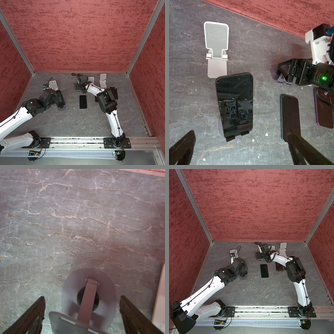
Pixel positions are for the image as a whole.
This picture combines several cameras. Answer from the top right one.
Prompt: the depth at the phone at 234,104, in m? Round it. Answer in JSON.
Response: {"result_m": 0.18}

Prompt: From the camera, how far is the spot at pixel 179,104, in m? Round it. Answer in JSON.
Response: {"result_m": 0.25}

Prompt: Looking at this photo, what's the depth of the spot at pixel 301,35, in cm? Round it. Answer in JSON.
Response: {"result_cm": 56}

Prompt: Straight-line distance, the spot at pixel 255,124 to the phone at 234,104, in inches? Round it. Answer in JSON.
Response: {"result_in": 6}

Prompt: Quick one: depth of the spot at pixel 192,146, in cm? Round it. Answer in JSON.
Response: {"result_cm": 8}

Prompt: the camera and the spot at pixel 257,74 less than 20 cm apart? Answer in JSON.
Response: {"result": false}

